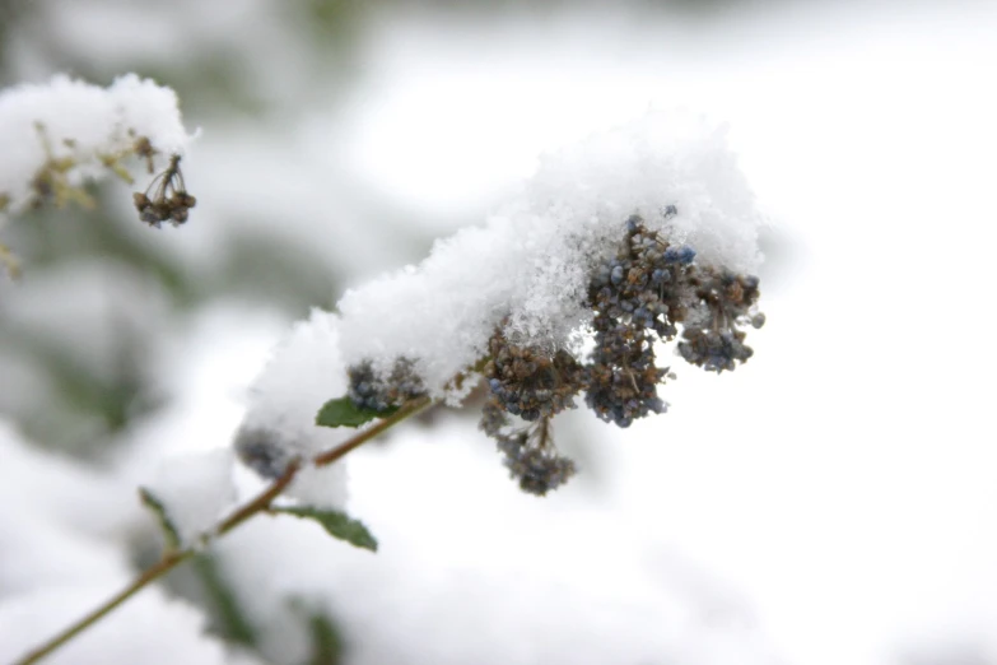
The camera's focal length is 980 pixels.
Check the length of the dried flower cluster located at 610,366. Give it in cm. 6.7
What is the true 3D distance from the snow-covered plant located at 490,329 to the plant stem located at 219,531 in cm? 6.5
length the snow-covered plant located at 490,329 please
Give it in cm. 14.7
